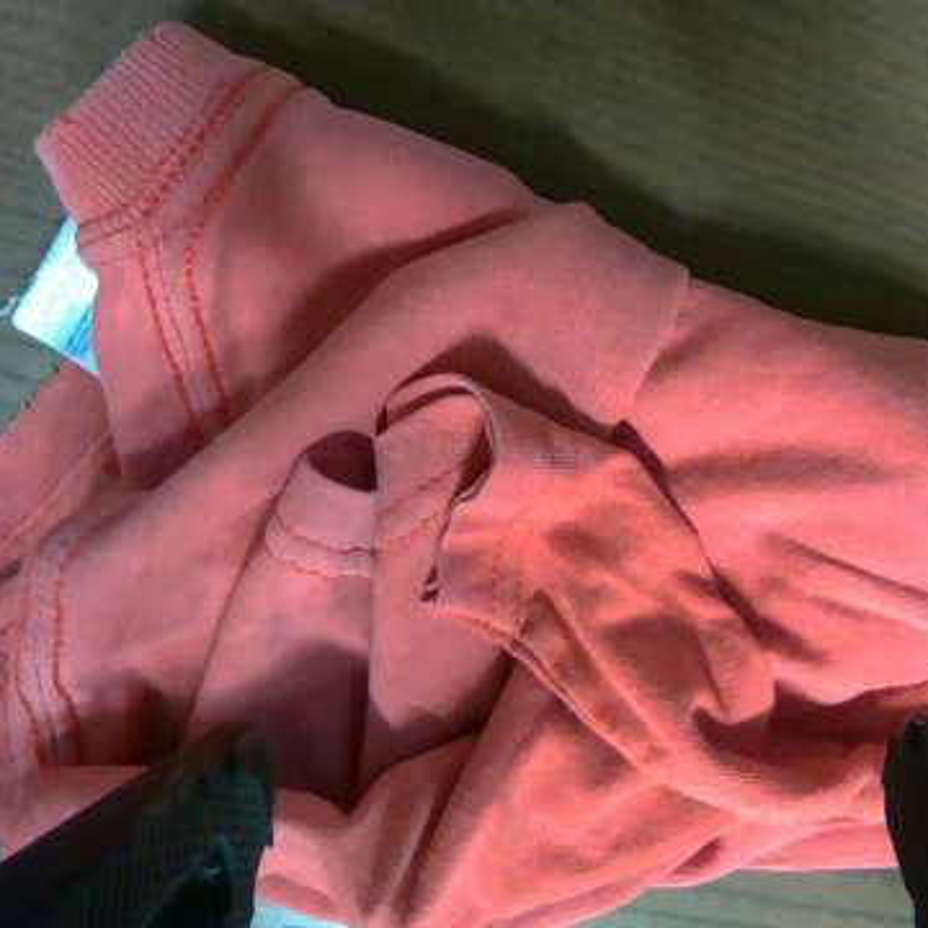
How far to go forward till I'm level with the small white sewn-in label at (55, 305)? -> Roughly 83 millimeters
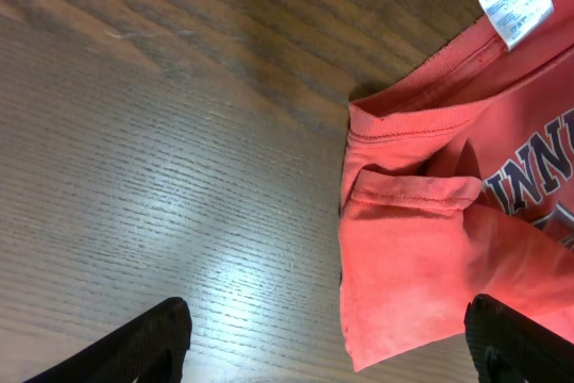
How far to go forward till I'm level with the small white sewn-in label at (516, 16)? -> Roughly 146 millimeters
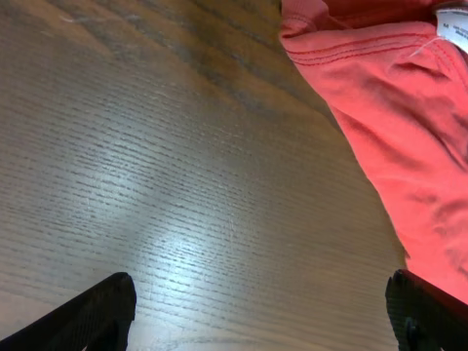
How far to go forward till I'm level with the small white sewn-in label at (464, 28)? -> Roughly 130 millimeters
